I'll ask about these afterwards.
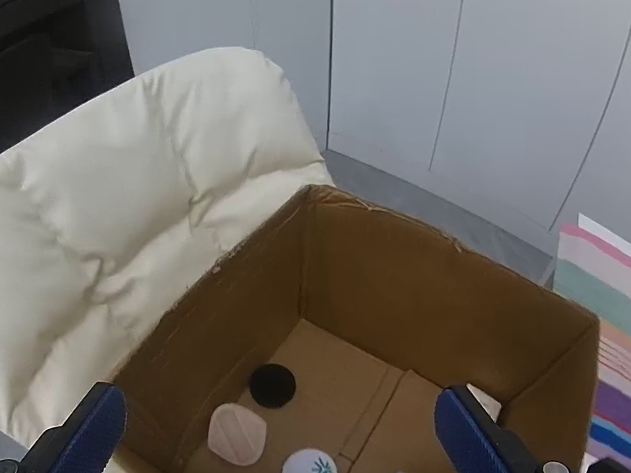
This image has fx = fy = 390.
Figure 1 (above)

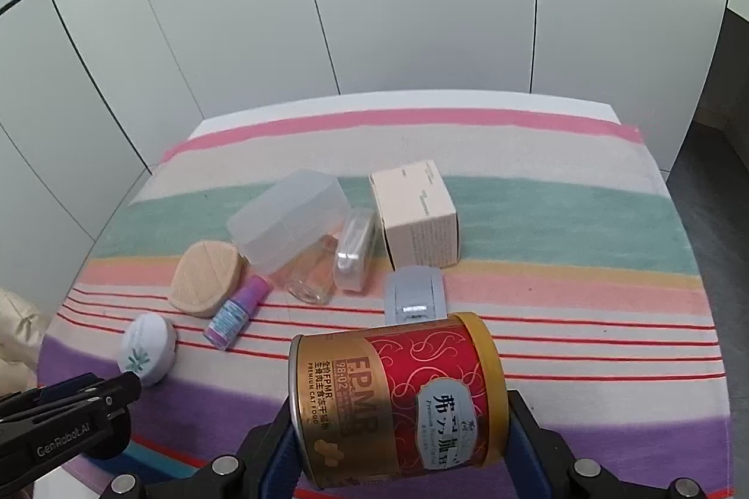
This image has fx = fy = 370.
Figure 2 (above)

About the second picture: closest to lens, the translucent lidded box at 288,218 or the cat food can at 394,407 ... The cat food can.
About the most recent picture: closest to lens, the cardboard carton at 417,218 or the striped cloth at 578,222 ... The cardboard carton.
